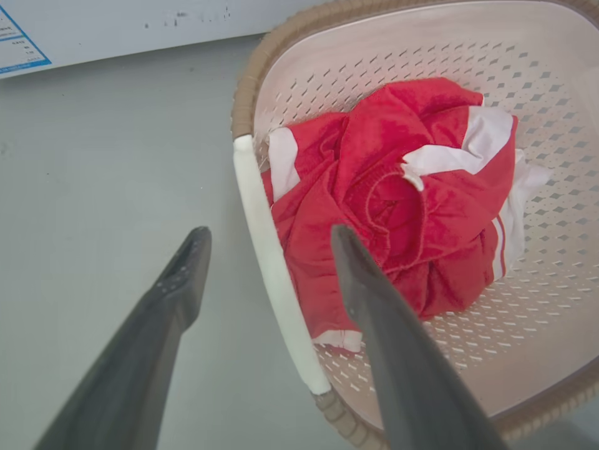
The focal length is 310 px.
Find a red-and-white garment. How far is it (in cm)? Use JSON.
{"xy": [412, 206], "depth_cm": 25.4}
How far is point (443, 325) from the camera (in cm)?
26.1
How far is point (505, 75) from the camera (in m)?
0.28
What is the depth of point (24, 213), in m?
0.29
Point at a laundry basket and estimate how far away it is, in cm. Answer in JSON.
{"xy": [567, 263], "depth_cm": 26.9}
